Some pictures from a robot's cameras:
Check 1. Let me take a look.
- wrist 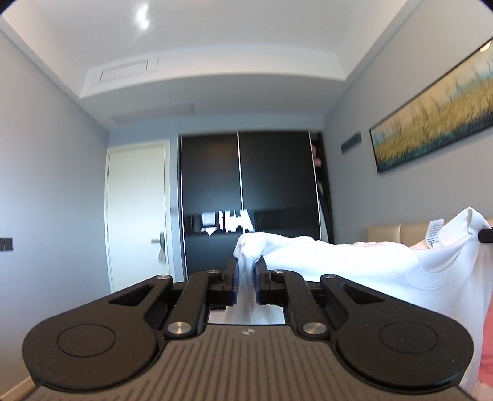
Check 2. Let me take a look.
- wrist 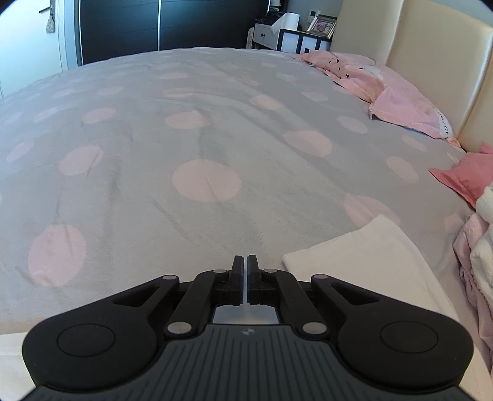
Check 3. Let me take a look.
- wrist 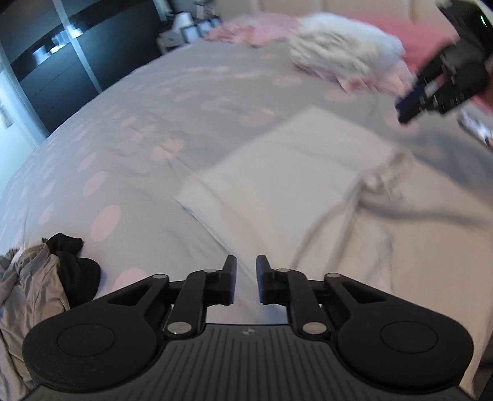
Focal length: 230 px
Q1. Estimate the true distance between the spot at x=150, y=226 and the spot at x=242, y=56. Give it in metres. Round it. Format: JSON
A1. {"estimate_m": 0.7}

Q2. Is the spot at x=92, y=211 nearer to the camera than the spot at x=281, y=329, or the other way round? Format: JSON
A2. {"estimate": "spot at x=281, y=329"}

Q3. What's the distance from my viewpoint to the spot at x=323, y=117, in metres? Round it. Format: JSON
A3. {"estimate_m": 0.4}

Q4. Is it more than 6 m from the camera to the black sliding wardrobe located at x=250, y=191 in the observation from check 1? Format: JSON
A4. {"estimate": false}

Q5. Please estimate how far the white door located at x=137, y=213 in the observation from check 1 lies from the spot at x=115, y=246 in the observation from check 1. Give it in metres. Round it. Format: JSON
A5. {"estimate_m": 0.5}

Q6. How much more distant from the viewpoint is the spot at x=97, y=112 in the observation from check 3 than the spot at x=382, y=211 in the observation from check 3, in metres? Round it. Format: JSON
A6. {"estimate_m": 0.5}

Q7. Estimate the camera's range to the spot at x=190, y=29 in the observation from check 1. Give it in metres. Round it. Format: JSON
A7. {"estimate_m": 1.5}

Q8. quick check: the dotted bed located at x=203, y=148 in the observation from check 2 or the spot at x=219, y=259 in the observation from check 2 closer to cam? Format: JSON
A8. {"estimate": "spot at x=219, y=259 in the observation from check 2"}

